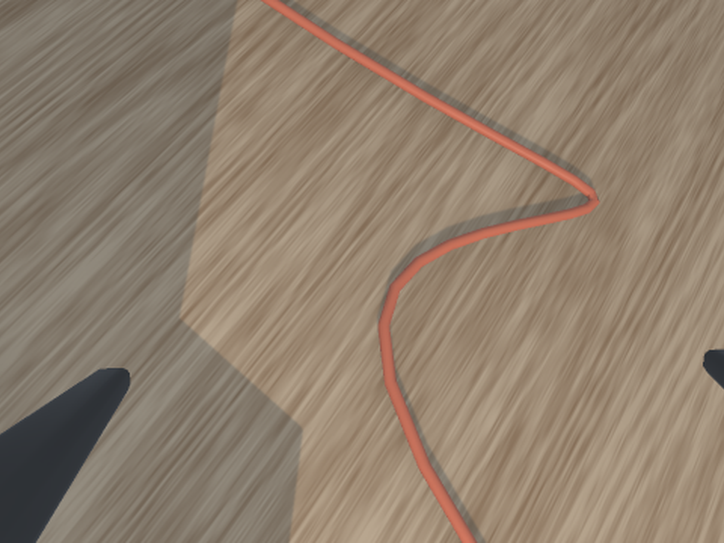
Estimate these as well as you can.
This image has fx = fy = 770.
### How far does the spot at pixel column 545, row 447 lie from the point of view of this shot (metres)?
around 0.282 metres

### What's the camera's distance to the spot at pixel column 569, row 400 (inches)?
around 11.5 inches

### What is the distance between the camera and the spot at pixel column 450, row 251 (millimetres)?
around 308 millimetres

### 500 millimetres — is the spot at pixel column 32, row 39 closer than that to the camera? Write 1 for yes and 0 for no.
1

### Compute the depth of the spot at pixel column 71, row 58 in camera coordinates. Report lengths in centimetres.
around 30.4 centimetres

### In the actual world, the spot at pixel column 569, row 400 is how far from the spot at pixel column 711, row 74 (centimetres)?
around 20.4 centimetres

